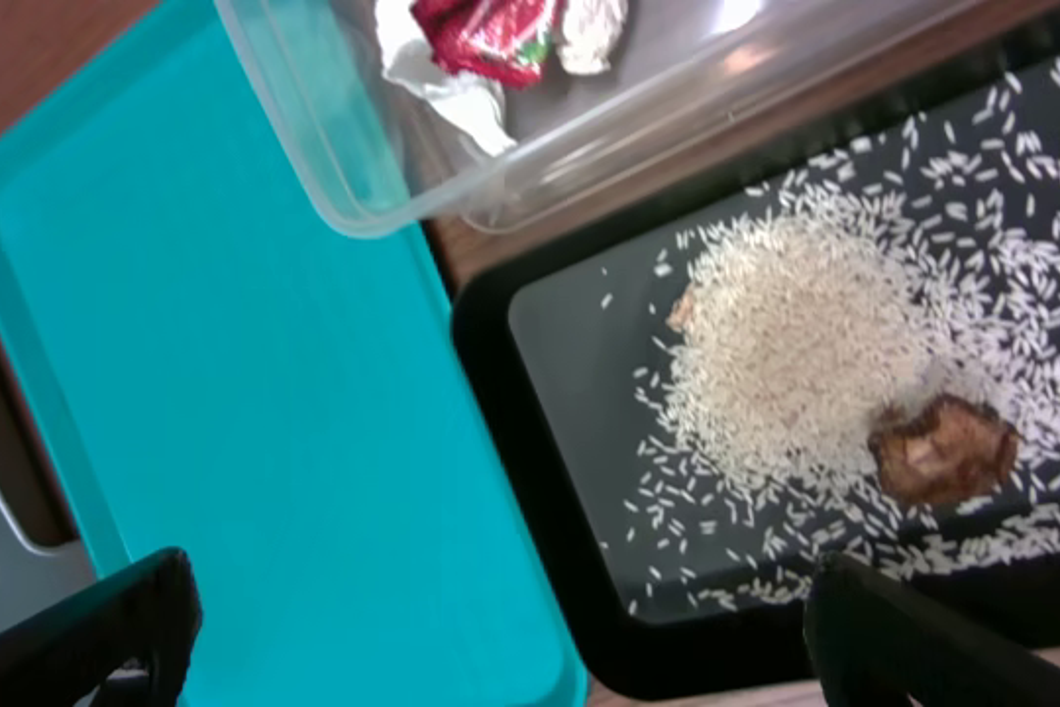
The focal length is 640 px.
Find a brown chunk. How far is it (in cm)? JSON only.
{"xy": [947, 452], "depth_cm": 22.0}
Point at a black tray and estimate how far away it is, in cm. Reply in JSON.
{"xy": [1047, 599], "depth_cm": 23.3}
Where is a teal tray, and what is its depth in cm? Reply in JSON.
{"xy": [222, 334], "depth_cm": 35.7}
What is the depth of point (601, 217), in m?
0.265
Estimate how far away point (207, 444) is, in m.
0.374
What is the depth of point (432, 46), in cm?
22.3
